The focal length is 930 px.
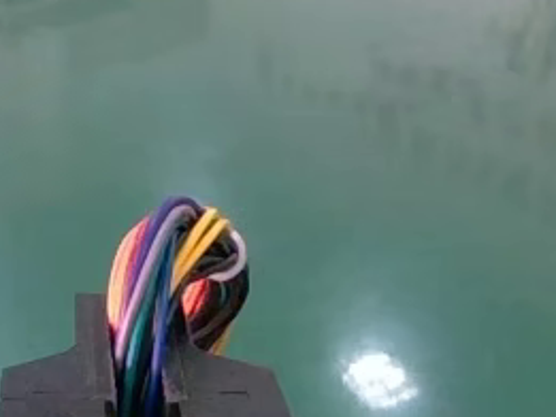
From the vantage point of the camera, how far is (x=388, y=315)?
2.223m

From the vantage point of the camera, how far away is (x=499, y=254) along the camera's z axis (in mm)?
2461

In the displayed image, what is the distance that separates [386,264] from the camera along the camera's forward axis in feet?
7.932

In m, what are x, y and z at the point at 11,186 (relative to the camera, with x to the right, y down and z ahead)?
(-0.810, -0.074, 2.770)

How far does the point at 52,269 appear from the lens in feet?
7.820

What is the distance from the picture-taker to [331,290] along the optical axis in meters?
2.314

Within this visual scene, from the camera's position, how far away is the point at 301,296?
228.9 centimetres

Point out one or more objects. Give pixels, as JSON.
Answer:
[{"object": "wires", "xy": [156, 269]}]

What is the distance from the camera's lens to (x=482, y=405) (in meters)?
1.960

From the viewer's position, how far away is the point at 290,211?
8.666 ft

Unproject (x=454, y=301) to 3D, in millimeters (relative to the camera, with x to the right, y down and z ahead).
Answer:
(393, 221, 2282)
